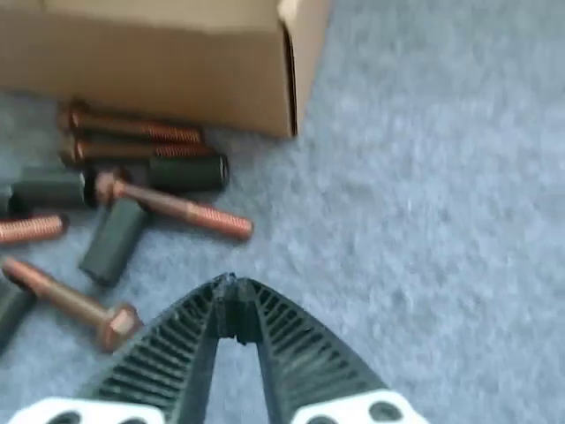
**Question:** Between the surface at (76, 343) and the dark sleeve seen at (111, 239), how far is it (inches)? No need to be exact.
**Answer:** 2

**Question:** Need depth of the dark sleeve seen at (111, 239) from the camera. Use inches. No need to be exact.
**Answer:** 7

**Question:** Can you tell if the long bolt seen at (172, 206) is closer to the camera than the surface at (312, 329)?
**Answer:** No.

**Question:** Calculate the distance from the long bolt seen at (172, 206) to the surface at (472, 399). Use inches. No need to be exact.
**Answer:** 6

**Question:** How far do you reckon the surface at (396, 130) is from the surface at (308, 56) (inches)? No need to be exact.
**Answer:** 2

